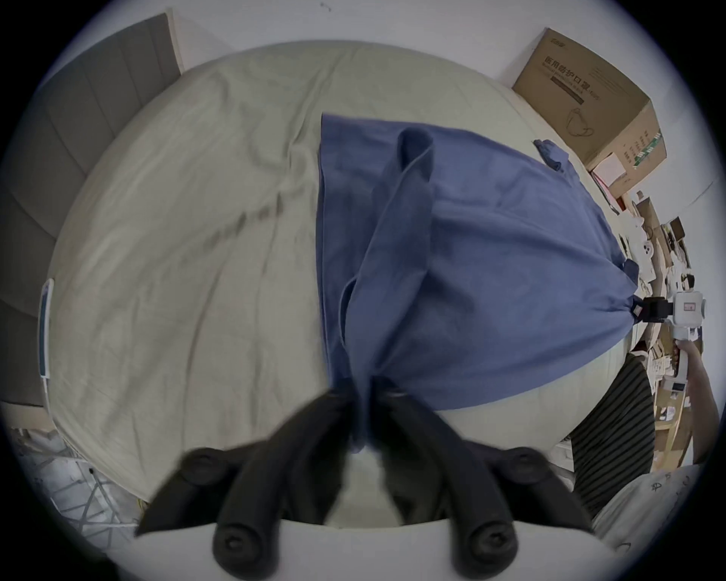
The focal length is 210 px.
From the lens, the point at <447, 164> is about 19.7 centimetres away.
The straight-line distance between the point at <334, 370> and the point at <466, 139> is 31.0 centimetres.
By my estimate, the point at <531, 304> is 17.5 centimetres from the camera.
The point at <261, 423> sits 11.2 centimetres from the camera.
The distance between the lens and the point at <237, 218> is 14.7 centimetres.
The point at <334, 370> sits 12.9 centimetres from the camera.
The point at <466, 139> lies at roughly 21.9 centimetres from the camera.
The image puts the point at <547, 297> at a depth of 17.7 centimetres.
